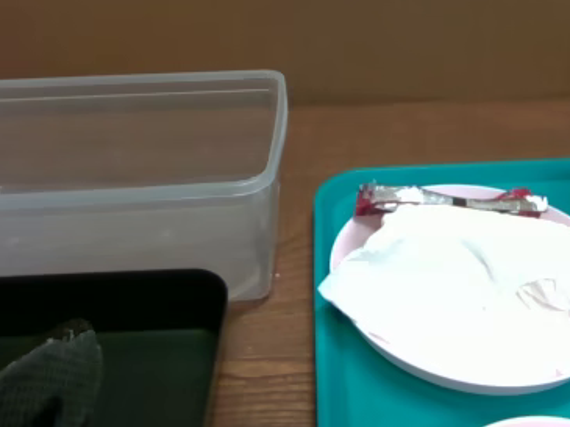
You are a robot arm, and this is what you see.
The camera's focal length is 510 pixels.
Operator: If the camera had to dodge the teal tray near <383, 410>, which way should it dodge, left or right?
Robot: left
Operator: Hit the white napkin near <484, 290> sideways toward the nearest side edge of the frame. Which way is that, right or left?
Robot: right
